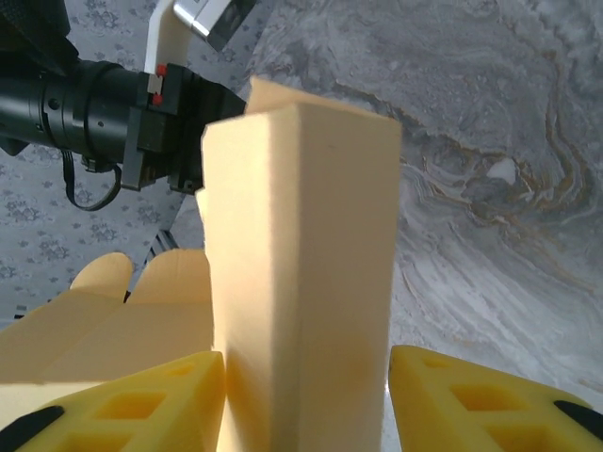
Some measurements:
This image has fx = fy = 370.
Input: Note to self: check how much farther point (2, 237) is from the camera than point (169, 126).
Output: 42.1cm.
Input: Which of these is closer to the viewer: point (89, 186) or point (586, 141)?
Output: Point (586, 141).
Input: Looking at this photo, what's the depth of point (51, 350)?
Output: 16.4cm.
Input: Please report the distance between the lens and point (548, 315).
Output: 22.4cm.
Input: Estimate how far point (40, 234) lies from point (89, 186) in the physical scene.
Output: 11.8cm.
